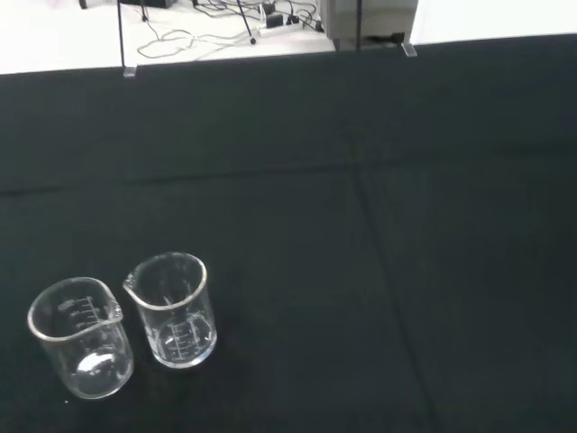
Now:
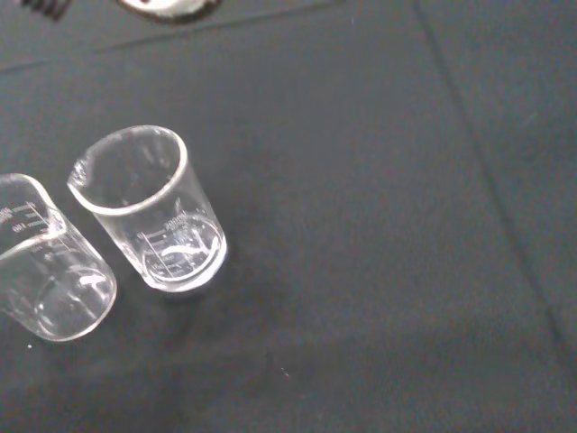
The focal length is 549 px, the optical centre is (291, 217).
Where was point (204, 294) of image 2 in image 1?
[197, 371]
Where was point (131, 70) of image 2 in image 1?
[147, 202]
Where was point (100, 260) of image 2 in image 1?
[126, 342]
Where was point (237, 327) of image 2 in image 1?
[220, 396]
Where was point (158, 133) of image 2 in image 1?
[189, 258]
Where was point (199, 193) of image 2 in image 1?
[207, 300]
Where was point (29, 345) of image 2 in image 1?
[66, 401]
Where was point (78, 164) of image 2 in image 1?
[130, 274]
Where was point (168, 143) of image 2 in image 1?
[195, 266]
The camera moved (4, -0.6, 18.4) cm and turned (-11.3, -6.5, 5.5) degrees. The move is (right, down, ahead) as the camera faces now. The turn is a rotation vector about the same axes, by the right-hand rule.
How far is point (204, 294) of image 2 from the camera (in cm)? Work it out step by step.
Same point in image 1: (197, 371)
Lens distortion: small
Corrected for the turn = (197, 371) rotated by (11.3, 6.5, -5.5) degrees = (272, 263)
Disparity in x = 272 − 204 = 68 px
Pixels from centre = 272 − 291 = -19 px
Depth = (focal length × move right − pixels from centre × move ahead) / disparity = (549 × 4 − (-19) × 18.4) / 68 = (2196 − (-349.6)) / 68 = 2545.6 / 68 = 37.4 cm
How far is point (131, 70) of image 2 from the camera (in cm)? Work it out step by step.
Same point in image 1: (147, 202)
Lens distortion: small
Corrected for the turn = (147, 202) rotated by (11.3, 6.5, -5.5) degrees = (204, 104)
Disparity in x = 204 − 131 = 73 px
Pixels from centre = 204 − 291 = -87 px
Depth = (focal length × move right − pixels from centre × move ahead) / disparity = (549 × 4 − (-87) × 18.4) / 73 = (2196 − (-1600.8)) / 73 = 3796.8 / 73 = 52.0 cm
